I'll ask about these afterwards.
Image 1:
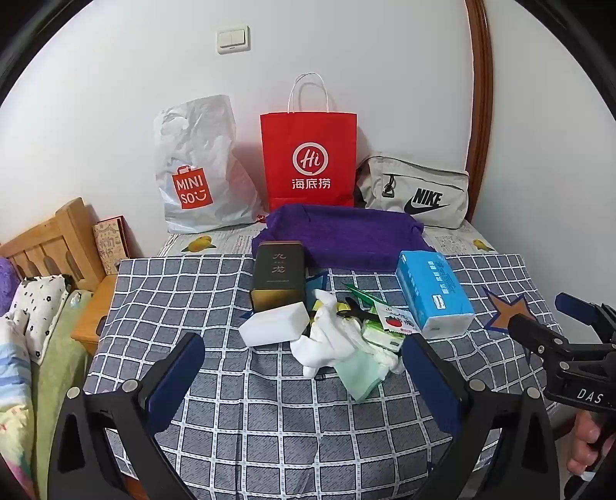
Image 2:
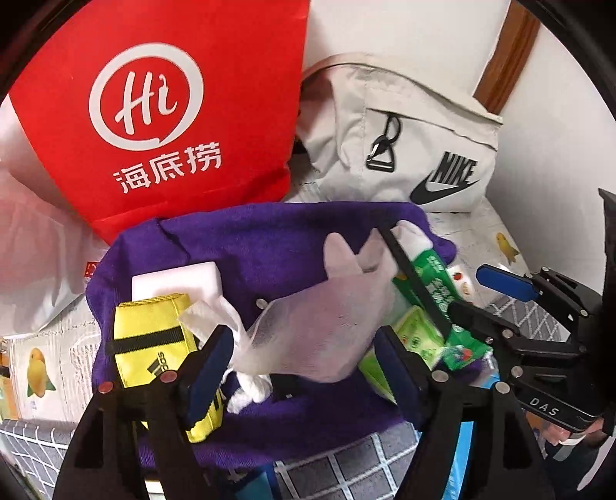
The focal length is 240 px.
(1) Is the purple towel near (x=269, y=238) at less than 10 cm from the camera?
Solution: no
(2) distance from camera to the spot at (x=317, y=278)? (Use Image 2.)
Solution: 22.4 cm
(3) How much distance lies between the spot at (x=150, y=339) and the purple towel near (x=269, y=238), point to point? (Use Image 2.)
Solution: 14.5 cm
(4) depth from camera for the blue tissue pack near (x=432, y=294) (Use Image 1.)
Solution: 31.0 cm
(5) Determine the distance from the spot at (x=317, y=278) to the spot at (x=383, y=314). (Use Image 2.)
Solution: 7.2 cm
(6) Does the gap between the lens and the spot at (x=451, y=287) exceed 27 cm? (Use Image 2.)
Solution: no
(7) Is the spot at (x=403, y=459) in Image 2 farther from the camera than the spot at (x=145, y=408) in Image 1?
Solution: yes
